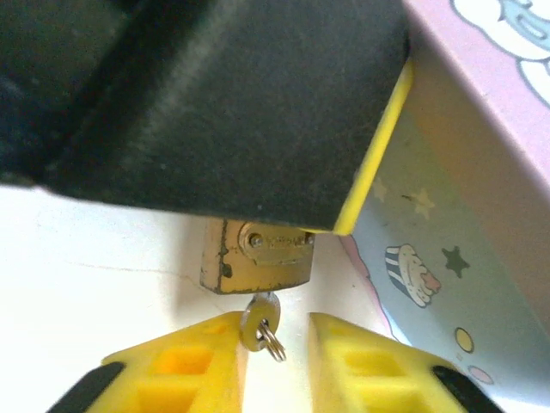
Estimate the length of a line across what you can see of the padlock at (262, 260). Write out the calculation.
True size ≈ 2.8 cm
Edges: (202, 254), (311, 266)
Apparent size = √((311 − 202)² + (266 − 254)²) = 110 px
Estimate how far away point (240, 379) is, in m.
0.075
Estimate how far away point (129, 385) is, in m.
0.058
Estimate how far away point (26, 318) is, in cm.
9.7
